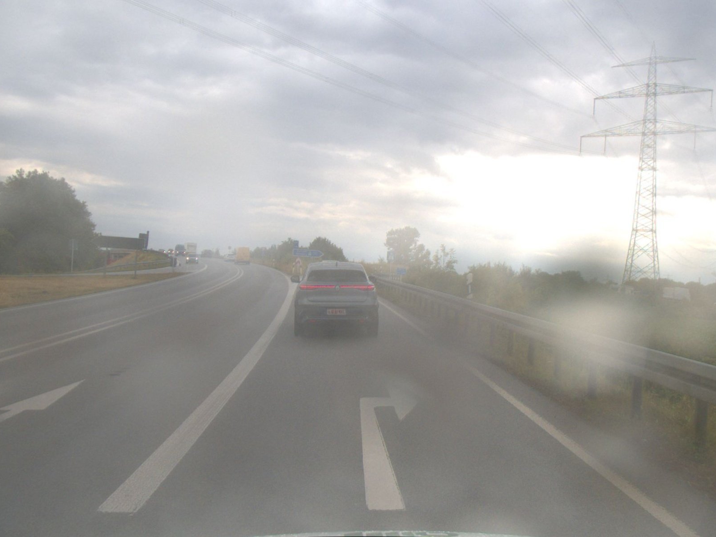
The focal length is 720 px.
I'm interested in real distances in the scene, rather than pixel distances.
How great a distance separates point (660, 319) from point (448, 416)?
7.79 metres

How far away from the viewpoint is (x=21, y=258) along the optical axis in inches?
2710

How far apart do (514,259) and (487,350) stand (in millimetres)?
4174

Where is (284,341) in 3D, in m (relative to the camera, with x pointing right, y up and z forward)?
(-1.39, -1.33, 13.80)

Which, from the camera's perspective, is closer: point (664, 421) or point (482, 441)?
point (482, 441)

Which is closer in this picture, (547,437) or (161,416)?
(547,437)

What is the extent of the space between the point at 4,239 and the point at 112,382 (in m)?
68.6

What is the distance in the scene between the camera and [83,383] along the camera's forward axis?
356 inches

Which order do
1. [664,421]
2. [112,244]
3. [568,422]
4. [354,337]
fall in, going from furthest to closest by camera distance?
[112,244]
[354,337]
[664,421]
[568,422]

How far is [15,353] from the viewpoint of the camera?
1173 cm

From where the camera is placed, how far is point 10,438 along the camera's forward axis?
20.6 feet

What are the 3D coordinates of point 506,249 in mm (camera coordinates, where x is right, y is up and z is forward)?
(3356, 418, 16295)

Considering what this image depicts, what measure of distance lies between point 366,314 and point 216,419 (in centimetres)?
707

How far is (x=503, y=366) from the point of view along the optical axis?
10.9 metres

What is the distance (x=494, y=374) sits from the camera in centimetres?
1015

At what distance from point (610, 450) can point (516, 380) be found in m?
3.54

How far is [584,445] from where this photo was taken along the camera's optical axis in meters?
6.06

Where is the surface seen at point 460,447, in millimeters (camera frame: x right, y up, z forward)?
(856, -1422, 6037)

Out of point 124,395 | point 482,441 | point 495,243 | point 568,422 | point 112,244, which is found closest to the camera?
point 482,441

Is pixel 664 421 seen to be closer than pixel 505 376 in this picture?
Yes

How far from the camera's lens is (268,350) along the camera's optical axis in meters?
13.6

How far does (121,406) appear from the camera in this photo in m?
7.78

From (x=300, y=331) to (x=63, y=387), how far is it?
18.5 feet
